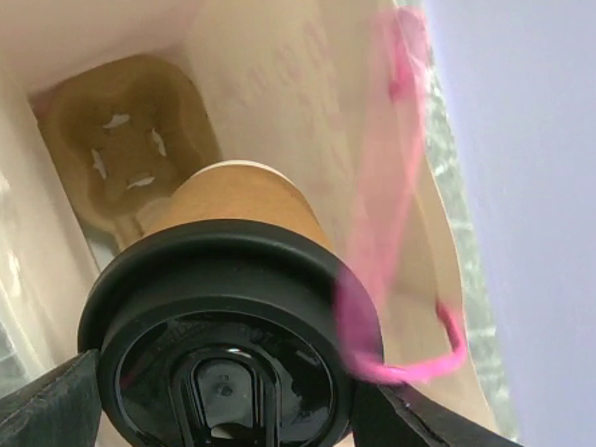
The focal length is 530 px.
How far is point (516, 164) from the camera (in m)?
0.652
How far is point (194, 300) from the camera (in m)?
0.125
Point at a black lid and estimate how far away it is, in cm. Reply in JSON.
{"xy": [225, 383], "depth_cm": 14.2}
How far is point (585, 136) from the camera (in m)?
0.586
